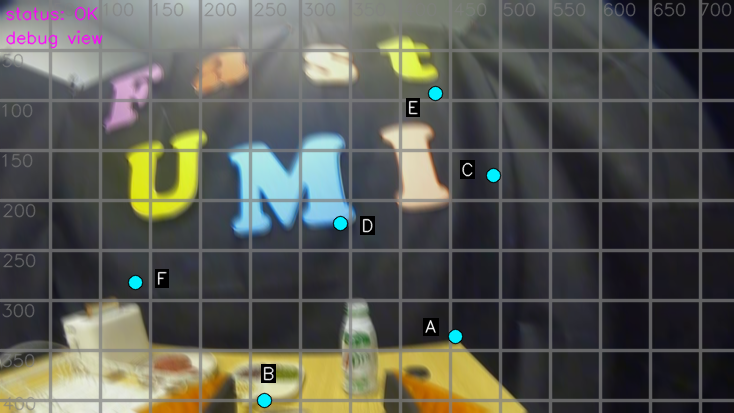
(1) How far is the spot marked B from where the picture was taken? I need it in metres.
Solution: 0.382 m
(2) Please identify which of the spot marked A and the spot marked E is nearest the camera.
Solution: the spot marked A
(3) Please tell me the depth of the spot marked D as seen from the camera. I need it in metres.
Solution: 0.803 m
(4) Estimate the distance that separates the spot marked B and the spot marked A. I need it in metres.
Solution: 0.598 m
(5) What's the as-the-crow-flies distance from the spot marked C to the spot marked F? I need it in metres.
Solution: 1.161 m
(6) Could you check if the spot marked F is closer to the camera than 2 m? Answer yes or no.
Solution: yes
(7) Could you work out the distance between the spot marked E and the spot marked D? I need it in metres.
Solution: 0.606 m
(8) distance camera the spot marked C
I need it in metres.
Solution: 0.848 m
